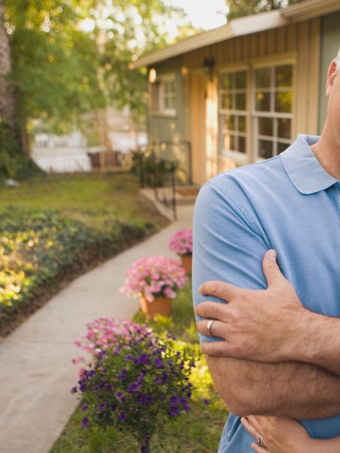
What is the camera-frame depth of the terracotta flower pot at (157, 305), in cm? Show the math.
Edges: (139, 305), (172, 306)
True size across the line of sight ≈ 29.6 cm
Apparent size = √((172 − 139)² + (306 − 305)²) = 33 px
Focal length ≈ 500 px
Depth = focal length × true size ÷ apparent size = 500 × 29.6 ÷ 33 = 448.5 cm
